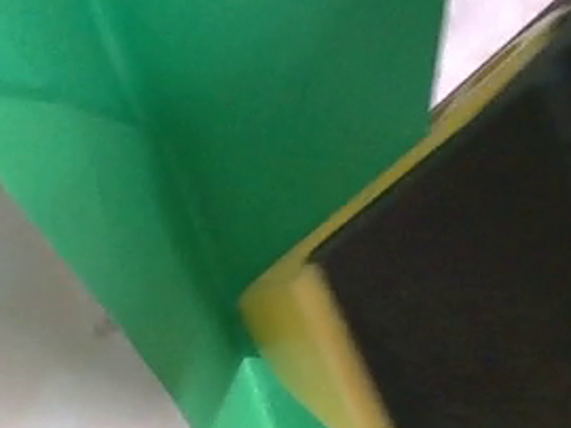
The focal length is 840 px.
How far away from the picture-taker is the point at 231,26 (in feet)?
0.412

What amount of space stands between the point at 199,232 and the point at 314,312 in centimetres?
3.9

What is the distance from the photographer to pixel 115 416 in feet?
0.515

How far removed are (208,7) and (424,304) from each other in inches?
2.31

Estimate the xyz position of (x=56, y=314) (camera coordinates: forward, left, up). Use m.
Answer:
(0.153, 0.042, -0.019)

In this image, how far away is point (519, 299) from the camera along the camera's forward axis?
0.280 feet

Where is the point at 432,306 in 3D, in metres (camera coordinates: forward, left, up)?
(0.091, -0.016, -0.010)

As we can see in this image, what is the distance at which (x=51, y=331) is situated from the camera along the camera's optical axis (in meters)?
0.152

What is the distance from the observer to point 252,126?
12.8cm

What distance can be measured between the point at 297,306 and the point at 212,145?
39 millimetres

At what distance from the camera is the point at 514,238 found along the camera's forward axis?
0.083 meters

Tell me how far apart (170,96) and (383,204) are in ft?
0.170

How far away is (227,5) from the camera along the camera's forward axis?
0.410ft

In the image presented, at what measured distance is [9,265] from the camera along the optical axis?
0.149 meters

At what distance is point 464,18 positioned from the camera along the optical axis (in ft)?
0.815

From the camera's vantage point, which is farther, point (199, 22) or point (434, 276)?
point (199, 22)

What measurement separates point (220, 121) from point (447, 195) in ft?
0.173

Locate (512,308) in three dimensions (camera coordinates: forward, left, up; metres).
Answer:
(0.086, -0.024, -0.010)

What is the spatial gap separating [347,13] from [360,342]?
0.163 feet
